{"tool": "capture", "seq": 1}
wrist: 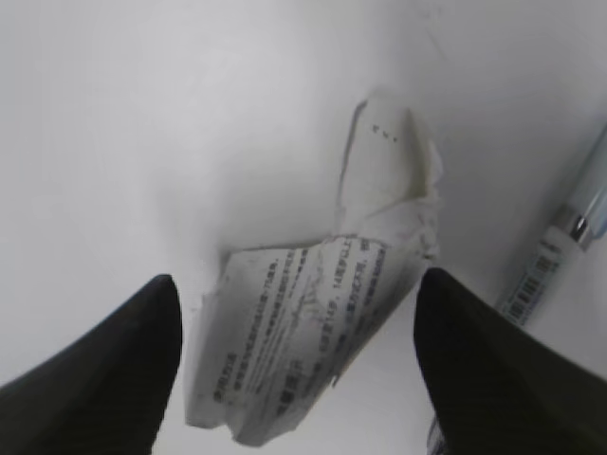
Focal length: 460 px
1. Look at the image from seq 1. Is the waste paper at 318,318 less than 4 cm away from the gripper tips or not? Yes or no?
yes
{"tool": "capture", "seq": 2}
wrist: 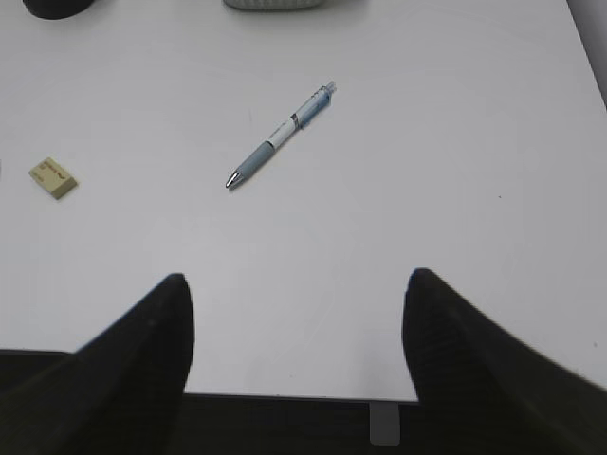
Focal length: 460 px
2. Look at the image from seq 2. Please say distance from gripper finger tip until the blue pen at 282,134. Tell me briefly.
My estimate: 29.1 cm.
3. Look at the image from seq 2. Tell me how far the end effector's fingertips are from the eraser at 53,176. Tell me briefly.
About 32.9 cm straight-line.
